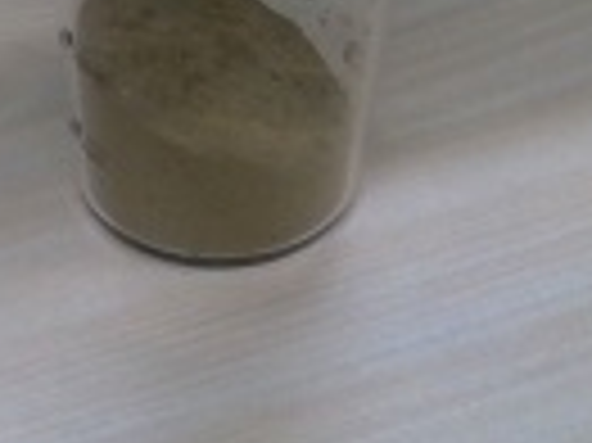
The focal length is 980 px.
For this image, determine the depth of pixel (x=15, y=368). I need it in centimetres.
22.4 cm
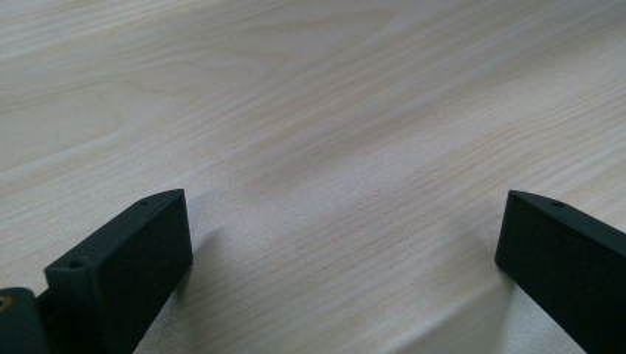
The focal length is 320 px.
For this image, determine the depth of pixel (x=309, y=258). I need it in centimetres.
12.0 cm
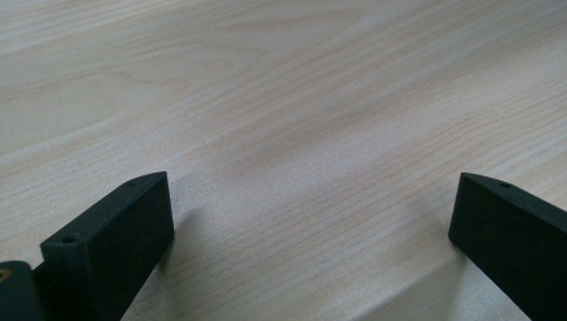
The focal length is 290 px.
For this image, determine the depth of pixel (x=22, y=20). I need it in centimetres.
18.4 cm
